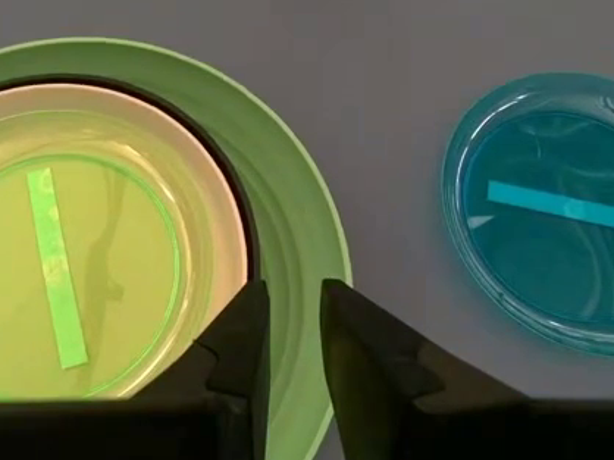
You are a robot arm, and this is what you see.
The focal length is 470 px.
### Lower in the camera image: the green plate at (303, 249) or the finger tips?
the finger tips

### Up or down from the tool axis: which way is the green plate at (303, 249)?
down

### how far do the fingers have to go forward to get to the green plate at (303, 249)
about 12.1 centimeters

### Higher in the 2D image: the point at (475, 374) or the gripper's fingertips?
the gripper's fingertips

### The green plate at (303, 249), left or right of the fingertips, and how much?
1.7 centimeters right

